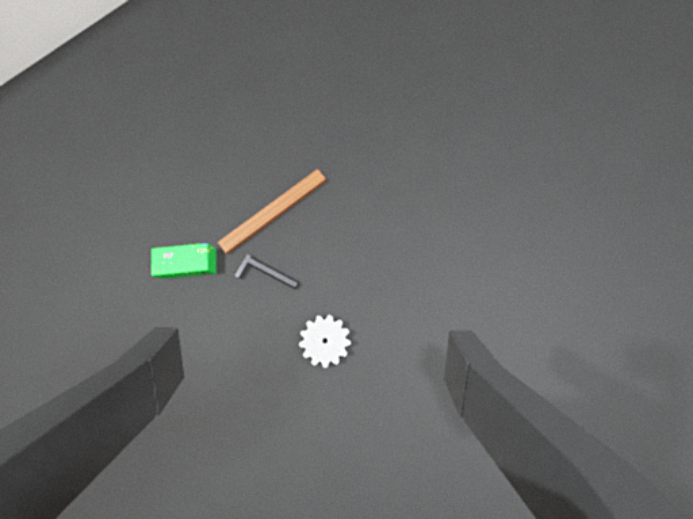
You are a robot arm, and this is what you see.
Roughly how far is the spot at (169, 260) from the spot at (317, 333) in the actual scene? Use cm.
roughly 17 centimeters

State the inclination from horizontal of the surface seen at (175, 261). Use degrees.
roughly 0°

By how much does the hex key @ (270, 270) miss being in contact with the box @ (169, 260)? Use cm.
roughly 2 centimeters

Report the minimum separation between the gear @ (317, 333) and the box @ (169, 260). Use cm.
roughly 11 centimeters

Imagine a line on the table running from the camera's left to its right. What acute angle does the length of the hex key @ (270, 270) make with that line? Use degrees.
roughly 28°

